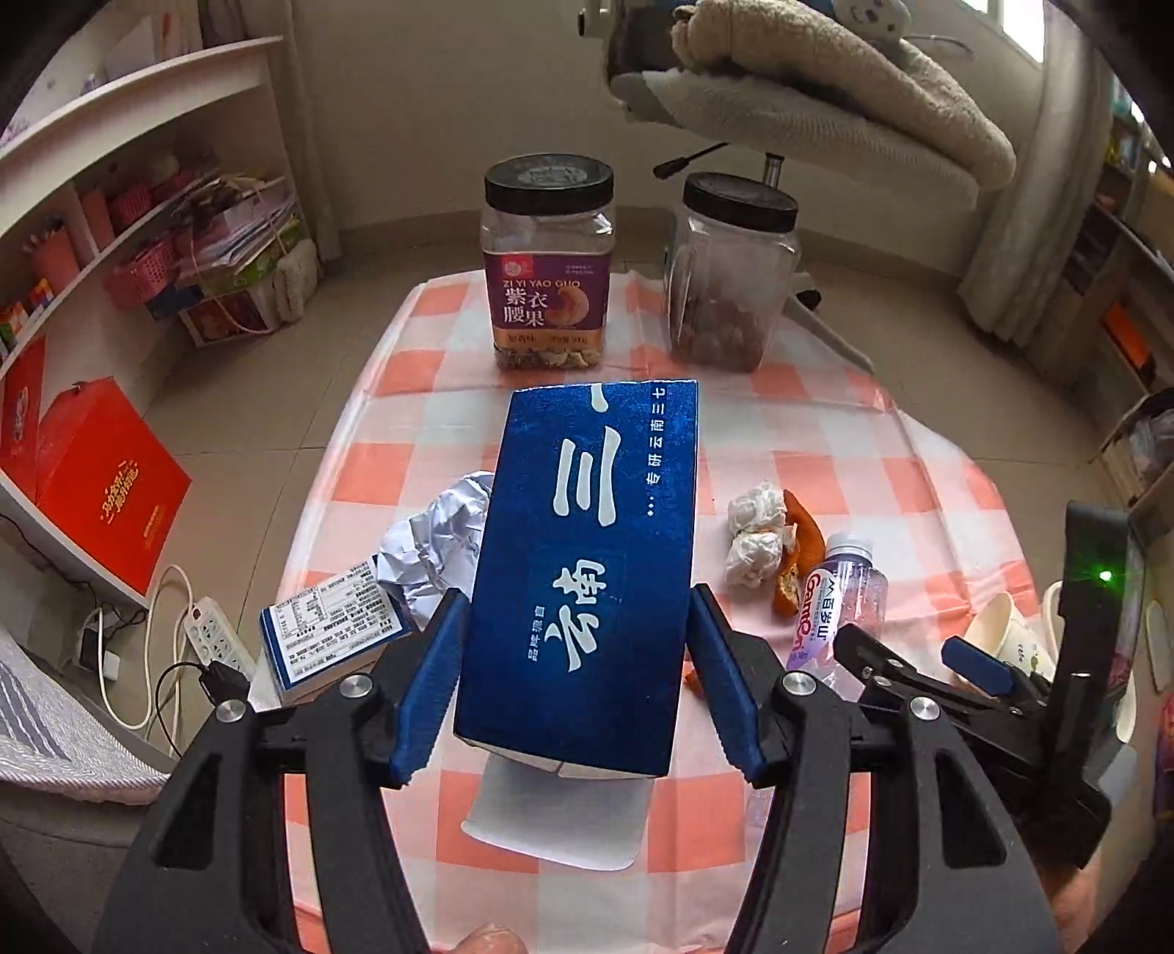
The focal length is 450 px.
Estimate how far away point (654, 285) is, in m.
0.455
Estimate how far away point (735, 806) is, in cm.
18.9
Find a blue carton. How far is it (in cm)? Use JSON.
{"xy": [580, 591], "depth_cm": 11.0}
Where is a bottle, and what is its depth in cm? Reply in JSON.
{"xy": [845, 591], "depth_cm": 20.7}
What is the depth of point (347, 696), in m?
0.070
